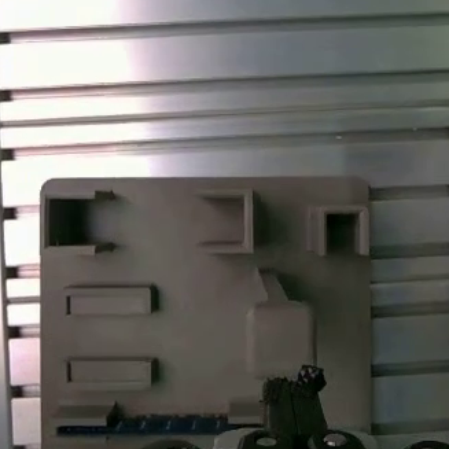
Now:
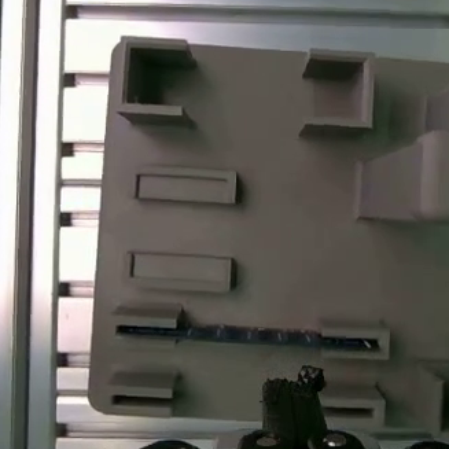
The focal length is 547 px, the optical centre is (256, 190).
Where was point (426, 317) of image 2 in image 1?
[323, 395]
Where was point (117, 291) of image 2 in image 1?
[58, 395]
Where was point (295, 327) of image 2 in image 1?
[211, 412]
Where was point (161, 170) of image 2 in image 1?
[87, 291]
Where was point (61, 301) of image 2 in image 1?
[14, 403]
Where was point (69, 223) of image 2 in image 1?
[17, 334]
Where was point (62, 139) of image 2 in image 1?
[5, 264]
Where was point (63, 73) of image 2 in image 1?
[2, 208]
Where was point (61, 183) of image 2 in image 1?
[7, 302]
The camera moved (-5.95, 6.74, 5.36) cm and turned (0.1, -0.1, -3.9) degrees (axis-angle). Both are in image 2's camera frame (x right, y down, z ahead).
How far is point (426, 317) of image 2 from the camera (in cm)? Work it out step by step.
In image 1: (323, 395)
Lens distortion: small
Without the rotation = (323, 395) rotated by (-0.1, 0.1, 3.9) degrees = (310, 400)
Shift in x = 310 - 426 = -116 px
Pixels from centre = 310 - 256 = 54 px
Depth = (focal length * move right - pixels from centre * move ahead) / shift = (547 * (-5.95) - 54 * 5.36) / (-116) = (-3254.65 - 289.44) / (-116) = -3544.09 / (-116) = 30.6 cm
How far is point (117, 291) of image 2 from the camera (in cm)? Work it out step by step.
In image 1: (58, 395)
Lens distortion: small
Without the rotation = (58, 395) rotated by (-0.1, 0.1, 3.9) degrees = (45, 382)
Shift in y = 382 - 291 = 91 px
Pixels from centre = 382 - 190 = 192 px
Depth = (focal length * move down - pixels from centre * move ahead) / shift = (547 * 6.74 - 192 * 5.36) / 91 = (3686.78 - 1029.12) / 91 = 2657.66 / 91 = 29.2 cm
